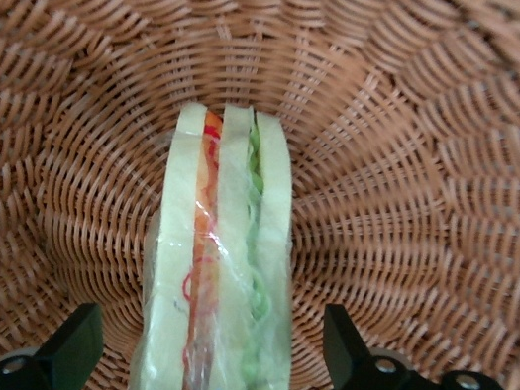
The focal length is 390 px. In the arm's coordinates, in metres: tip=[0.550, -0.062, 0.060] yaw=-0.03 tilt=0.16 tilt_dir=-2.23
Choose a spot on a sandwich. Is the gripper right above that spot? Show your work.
Sandwich: at (218, 292)
Where the gripper would land: (228, 261)
Gap right in the image ≈ 0.006 m (measured parallel to the ground, though from here the point appears left of the landing spot)
Gap up in the image ≈ 0.028 m (measured parallel to the ground, though from here the point appears below the landing spot)
Image right, in the arm's axes = (cos(yaw), sin(yaw)) = (cos(-0.03), sin(-0.03)) = (1.000, -0.030)
Image up, in the arm's axes = (-sin(yaw), cos(yaw)) = (0.030, 1.000)
Move = gap right × image right + gap up × image up = 0.006 × (1.000, -0.030) + 0.028 × (0.030, 1.000) = (0.007, 0.028) m
Goal = tip + move = (0.550, -0.062) + (0.007, 0.028) = (0.557, -0.034) m
Length of the move = √(0.007² + 0.028²) = 0.029 m
Lined up (within 0.02 m)? 0.029 ≥ 0.02, so no
